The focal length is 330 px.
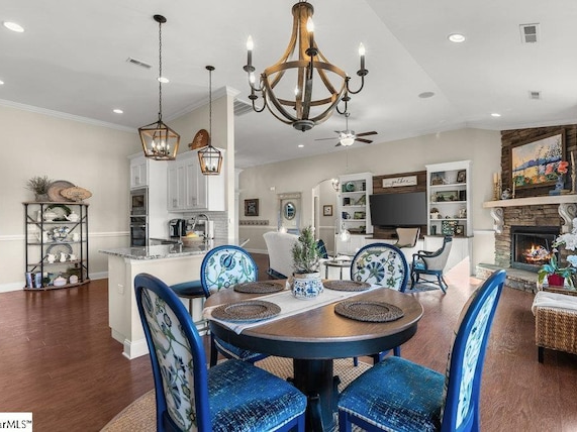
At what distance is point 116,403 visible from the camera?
7.13 feet

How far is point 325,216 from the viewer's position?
10295 millimetres

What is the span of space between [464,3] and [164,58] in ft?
10.0

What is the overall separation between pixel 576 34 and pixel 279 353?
3.62 m

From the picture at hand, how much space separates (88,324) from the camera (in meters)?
3.70

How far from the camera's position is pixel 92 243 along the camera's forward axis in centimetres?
623

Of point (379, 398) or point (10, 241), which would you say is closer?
point (379, 398)

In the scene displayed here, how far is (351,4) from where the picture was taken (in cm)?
280

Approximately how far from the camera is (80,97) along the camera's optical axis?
500 cm

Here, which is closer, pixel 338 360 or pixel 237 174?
pixel 338 360

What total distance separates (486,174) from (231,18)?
223 inches

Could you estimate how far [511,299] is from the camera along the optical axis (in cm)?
479

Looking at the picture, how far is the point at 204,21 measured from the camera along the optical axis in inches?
121

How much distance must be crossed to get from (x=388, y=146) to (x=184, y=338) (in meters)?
7.57

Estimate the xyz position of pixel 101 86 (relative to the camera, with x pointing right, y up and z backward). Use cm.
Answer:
(-256, 178, -455)

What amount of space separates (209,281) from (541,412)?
233cm

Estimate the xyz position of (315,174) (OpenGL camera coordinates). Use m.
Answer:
(0.80, 1.21, -9.44)

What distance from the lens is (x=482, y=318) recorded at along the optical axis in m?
1.18

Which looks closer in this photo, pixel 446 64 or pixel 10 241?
pixel 446 64

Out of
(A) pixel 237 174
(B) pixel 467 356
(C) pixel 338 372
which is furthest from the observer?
(A) pixel 237 174

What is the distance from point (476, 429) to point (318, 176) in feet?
27.0

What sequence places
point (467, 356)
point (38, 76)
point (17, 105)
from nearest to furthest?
point (467, 356), point (38, 76), point (17, 105)

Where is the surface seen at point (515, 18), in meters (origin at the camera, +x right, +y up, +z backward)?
(1.89, 1.64, -2.68)
